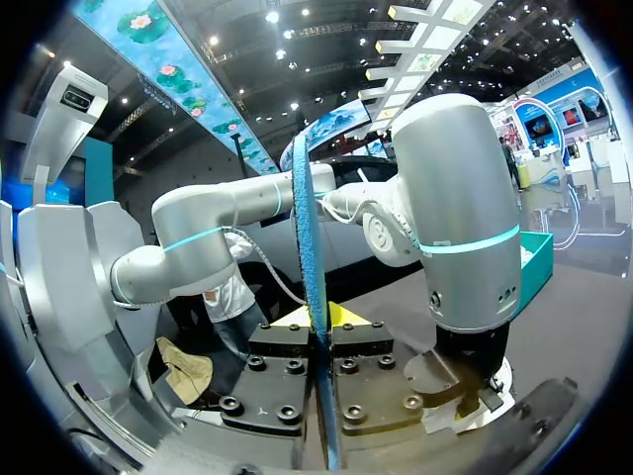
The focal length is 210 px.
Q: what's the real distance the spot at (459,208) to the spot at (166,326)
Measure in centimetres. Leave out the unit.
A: 414.7
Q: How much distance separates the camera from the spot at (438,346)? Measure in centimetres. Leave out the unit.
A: 17.7
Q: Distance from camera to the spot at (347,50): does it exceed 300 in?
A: no
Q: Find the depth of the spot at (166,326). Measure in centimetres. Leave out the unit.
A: 264.2
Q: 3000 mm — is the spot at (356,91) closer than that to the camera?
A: no
